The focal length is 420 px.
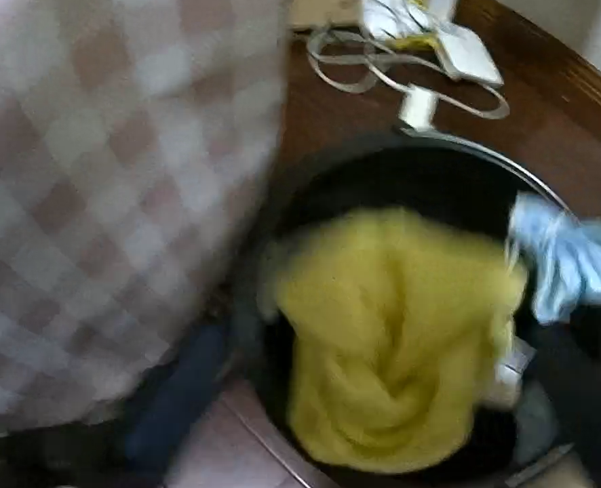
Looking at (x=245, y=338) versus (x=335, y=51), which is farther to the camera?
(x=335, y=51)

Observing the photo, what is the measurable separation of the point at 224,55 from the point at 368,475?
0.631ft

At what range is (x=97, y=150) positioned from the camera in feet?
0.340

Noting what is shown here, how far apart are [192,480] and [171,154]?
388mm

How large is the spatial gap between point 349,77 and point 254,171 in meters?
0.523

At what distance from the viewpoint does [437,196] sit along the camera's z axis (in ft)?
1.011

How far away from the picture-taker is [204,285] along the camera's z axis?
0.216 meters

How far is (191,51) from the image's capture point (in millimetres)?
102

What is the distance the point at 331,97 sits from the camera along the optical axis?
0.618 m

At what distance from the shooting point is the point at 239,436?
0.407m

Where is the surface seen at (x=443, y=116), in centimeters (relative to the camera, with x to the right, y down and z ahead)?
(21.8, -19.9, 59.3)

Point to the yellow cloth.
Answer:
[386,361]

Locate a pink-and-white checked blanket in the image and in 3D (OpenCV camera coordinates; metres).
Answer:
[47,131], at (-0.064, -0.026, 0.085)

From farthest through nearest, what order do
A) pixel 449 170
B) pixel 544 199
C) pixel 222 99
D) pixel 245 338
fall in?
pixel 449 170 > pixel 544 199 > pixel 245 338 > pixel 222 99

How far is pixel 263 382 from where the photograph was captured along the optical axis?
20.1 centimetres

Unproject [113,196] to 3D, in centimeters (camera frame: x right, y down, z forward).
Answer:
(-5.9, -1.4, 12.1)

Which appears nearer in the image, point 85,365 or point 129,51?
point 129,51

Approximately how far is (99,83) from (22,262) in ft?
0.186

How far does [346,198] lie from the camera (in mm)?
303
